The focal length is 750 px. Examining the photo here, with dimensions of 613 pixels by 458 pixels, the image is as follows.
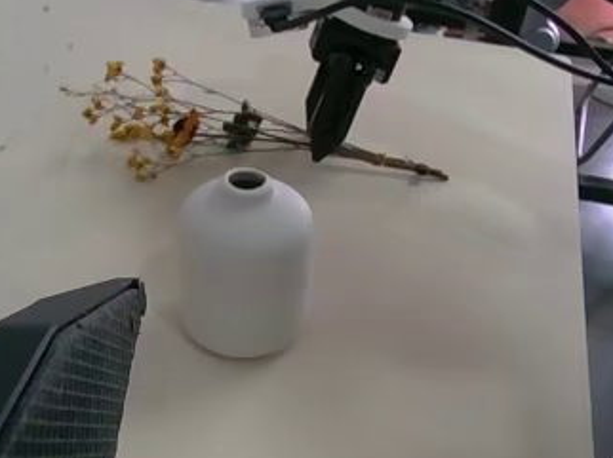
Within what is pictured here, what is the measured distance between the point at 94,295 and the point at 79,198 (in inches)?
17.35

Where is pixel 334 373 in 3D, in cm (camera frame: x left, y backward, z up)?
(-1.5, -40.0, -7.8)

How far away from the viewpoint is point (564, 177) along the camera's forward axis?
0.570 meters

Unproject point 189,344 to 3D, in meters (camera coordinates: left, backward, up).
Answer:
(0.064, -0.414, -0.064)

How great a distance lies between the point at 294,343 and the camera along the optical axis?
0.415m

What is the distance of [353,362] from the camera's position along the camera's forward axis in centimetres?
40.7

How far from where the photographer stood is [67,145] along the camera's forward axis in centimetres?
56.6

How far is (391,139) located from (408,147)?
0.057ft

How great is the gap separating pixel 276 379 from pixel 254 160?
0.692 feet

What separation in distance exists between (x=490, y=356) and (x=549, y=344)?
3.8 cm

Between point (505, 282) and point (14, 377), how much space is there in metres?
0.425

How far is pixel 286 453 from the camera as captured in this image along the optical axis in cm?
35.8

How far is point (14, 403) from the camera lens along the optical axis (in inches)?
2.66

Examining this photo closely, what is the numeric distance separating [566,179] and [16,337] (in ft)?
1.789

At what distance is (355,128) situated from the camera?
2.021ft

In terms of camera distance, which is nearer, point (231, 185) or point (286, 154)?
point (231, 185)

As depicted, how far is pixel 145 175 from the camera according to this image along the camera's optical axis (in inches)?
20.96

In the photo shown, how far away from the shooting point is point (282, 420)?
374 mm

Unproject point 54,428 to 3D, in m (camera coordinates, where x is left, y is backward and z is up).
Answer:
(0.024, -0.073, -0.019)
